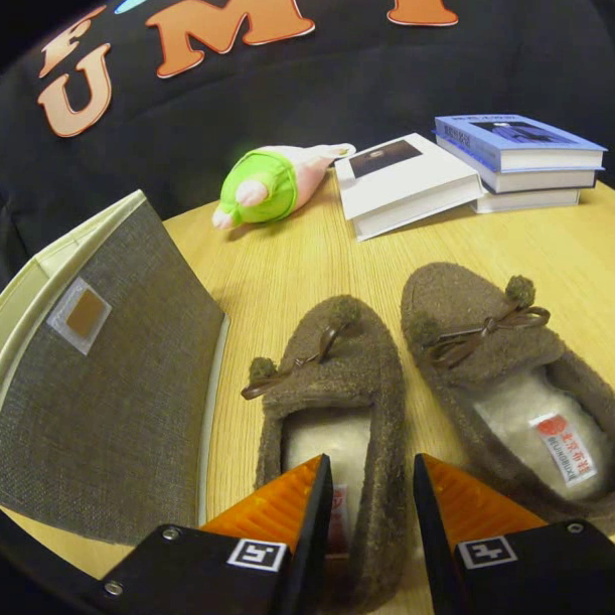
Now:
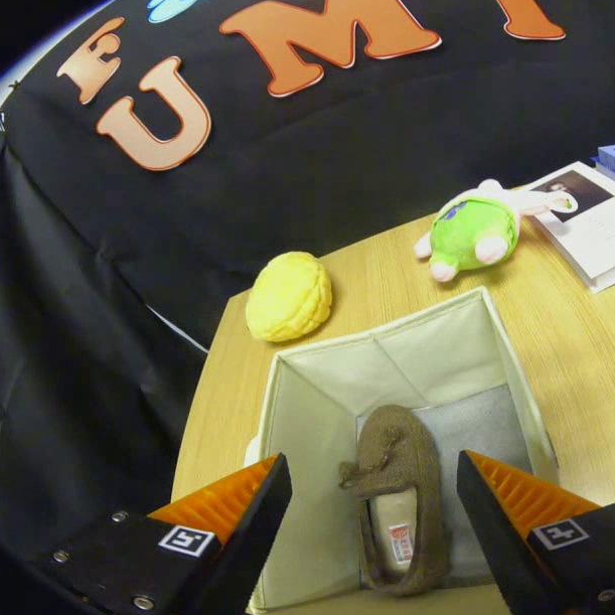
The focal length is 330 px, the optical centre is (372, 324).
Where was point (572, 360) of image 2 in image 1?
[293, 301]
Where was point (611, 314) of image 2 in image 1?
[366, 261]
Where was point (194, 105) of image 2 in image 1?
[104, 83]
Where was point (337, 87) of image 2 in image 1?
[213, 69]
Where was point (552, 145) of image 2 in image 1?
[410, 126]
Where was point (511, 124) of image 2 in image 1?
[368, 103]
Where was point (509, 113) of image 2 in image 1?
[368, 92]
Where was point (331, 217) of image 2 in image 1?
[185, 186]
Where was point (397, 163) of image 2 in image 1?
[248, 137]
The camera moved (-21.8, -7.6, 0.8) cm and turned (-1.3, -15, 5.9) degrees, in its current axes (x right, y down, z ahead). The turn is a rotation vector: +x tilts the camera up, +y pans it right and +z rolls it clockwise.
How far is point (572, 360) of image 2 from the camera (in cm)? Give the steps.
In image 1: (293, 301)
Lens distortion: too large to triangulate
Depth by eye ≈ 31.9 cm
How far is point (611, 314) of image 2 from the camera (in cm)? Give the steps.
In image 1: (366, 261)
Lens distortion: too large to triangulate
Depth by eye ≈ 32.7 cm
